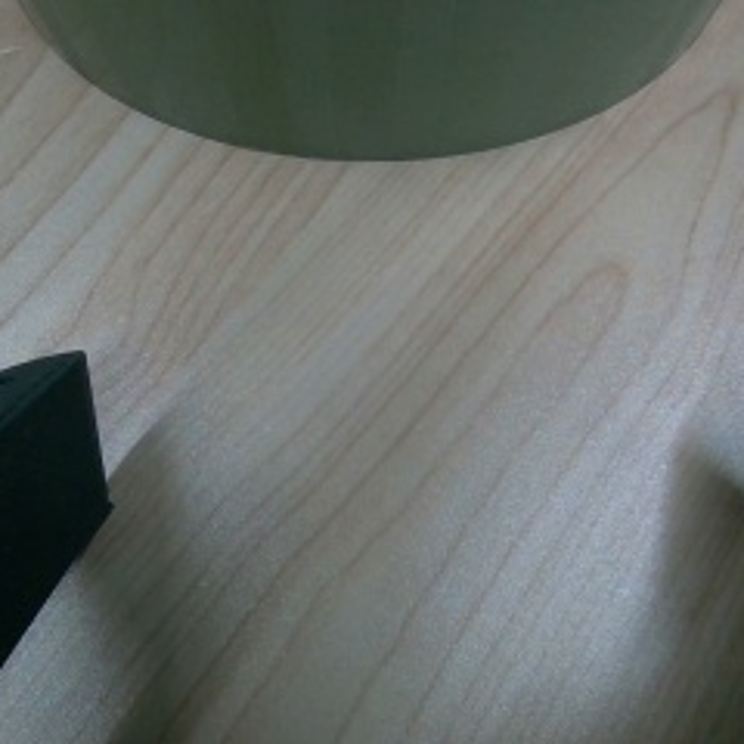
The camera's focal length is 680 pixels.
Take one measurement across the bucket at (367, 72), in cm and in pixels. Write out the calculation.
Actual size ≈ 10.5 cm
Opposite edges: (91, 80), (649, 80)
Size in pixels = 649 - 91 = 558 px
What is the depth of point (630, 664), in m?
0.09
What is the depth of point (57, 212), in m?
0.12
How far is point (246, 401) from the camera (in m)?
0.10
